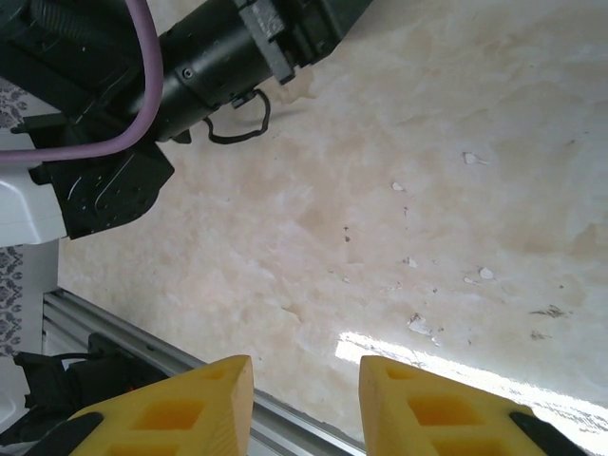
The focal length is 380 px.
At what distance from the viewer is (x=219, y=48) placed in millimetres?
210

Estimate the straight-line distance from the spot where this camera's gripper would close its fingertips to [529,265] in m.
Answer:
0.18

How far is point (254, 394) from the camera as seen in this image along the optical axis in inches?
13.99

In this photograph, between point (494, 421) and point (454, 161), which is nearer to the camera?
point (494, 421)

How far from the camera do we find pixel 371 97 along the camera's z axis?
0.908 feet

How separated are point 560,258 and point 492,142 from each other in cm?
7.8

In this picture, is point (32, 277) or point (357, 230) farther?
point (32, 277)

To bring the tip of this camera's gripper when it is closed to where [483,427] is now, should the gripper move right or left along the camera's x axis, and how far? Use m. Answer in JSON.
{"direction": "right", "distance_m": 0.028}

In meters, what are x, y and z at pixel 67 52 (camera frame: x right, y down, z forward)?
(-0.121, -0.092, 0.189)

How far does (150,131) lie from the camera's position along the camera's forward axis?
24.5 cm

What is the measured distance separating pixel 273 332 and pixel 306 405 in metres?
0.07

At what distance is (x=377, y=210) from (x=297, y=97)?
124 mm

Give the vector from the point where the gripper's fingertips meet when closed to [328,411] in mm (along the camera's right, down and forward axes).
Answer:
(19, 111, 209)

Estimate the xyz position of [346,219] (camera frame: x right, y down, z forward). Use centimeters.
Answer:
(3.3, -0.9, 29.1)

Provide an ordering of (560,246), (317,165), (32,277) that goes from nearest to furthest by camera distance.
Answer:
(560,246)
(317,165)
(32,277)

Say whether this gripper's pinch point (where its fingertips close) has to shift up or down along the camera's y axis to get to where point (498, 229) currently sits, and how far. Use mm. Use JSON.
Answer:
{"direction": "up", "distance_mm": 37}

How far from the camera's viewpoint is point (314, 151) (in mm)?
309

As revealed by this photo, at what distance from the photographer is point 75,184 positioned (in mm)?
226

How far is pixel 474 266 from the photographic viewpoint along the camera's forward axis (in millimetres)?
234

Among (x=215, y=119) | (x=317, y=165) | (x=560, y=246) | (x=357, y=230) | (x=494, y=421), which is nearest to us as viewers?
(x=494, y=421)

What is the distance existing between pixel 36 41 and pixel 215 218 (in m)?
0.23

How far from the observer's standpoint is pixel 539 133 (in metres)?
0.21

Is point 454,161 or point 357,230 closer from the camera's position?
point 454,161

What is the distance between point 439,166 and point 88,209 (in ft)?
0.76

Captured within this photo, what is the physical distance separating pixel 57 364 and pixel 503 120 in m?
0.51

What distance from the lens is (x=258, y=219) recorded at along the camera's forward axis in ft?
1.15

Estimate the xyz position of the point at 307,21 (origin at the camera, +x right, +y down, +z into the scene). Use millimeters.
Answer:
(2, -114, 201)
